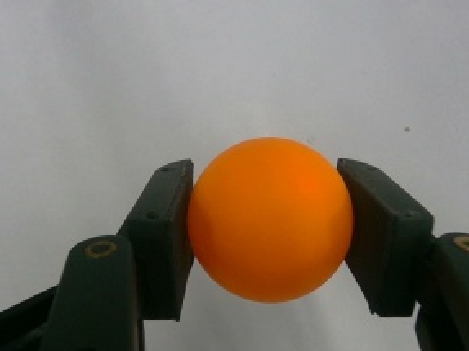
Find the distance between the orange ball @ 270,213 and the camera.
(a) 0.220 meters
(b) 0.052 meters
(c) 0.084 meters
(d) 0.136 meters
c
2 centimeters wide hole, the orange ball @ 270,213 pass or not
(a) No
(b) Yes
a
